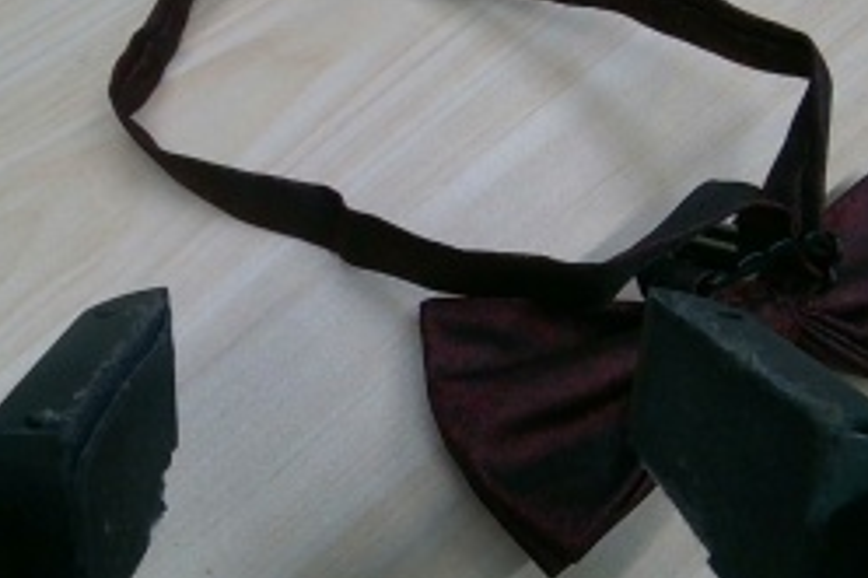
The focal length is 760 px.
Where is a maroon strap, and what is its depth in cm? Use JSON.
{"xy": [295, 208], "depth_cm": 17.2}
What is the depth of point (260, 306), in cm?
16.8
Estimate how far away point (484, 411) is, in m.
0.142
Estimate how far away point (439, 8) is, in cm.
20.5
